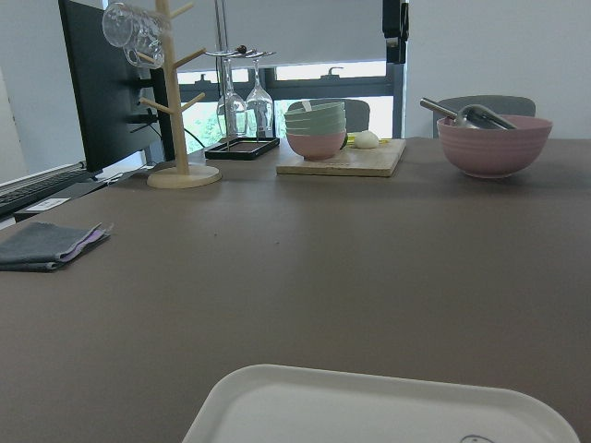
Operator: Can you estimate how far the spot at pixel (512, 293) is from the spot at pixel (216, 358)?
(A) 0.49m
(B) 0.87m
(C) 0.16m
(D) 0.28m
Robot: D
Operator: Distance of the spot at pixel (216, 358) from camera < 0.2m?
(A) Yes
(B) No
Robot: B
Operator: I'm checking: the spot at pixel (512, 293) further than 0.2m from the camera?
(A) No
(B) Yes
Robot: B
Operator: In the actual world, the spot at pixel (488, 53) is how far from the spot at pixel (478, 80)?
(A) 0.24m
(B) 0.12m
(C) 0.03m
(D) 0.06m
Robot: B
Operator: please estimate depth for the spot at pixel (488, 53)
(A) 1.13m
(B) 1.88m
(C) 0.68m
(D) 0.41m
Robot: B
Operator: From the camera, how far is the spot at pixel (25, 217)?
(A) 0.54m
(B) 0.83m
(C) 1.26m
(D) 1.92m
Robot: B
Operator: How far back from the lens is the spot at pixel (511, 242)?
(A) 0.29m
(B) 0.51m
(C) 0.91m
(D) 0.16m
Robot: B
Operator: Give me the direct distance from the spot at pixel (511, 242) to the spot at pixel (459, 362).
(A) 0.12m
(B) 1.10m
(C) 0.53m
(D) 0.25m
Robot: D
